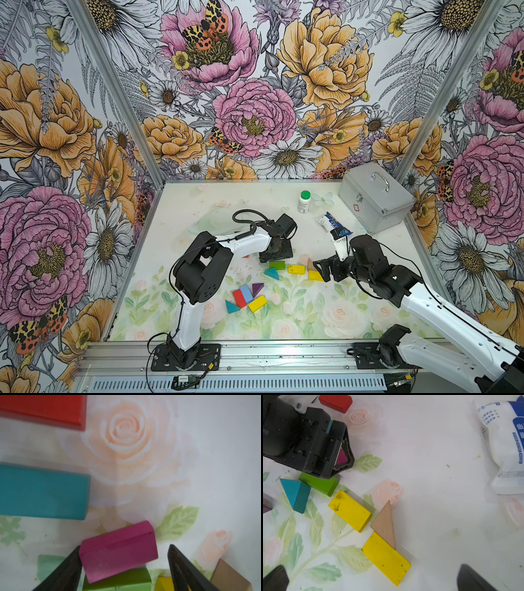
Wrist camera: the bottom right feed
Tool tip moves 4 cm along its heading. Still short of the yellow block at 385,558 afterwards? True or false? True.
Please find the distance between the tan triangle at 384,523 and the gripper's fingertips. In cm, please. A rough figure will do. 12 cm.
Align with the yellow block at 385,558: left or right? Right.
